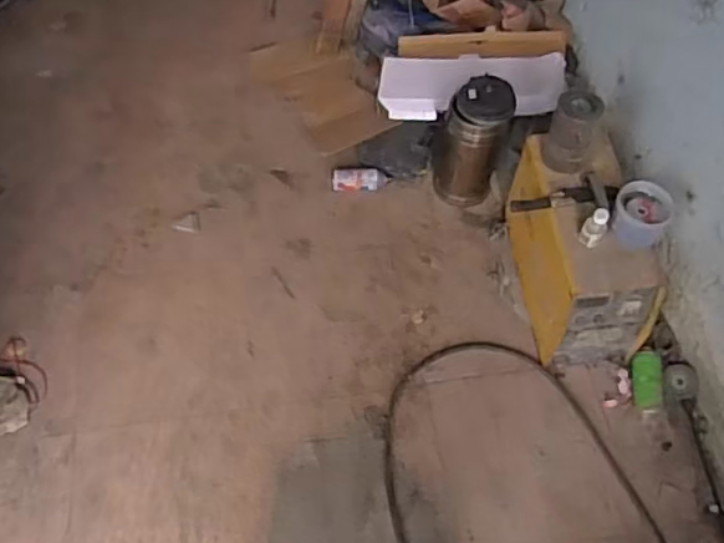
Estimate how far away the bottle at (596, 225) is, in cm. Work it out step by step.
Edge pixels: (607, 209), (583, 244)
Real span ≈ 9.0 cm
Span in the image = √((607 − 583)² + (244 − 209)²) = 42 px
Focal length ≈ 710 px
Distance from the camera = focal length × real span / span in the image = 710 × 9.0 / 42 = 152.1 cm
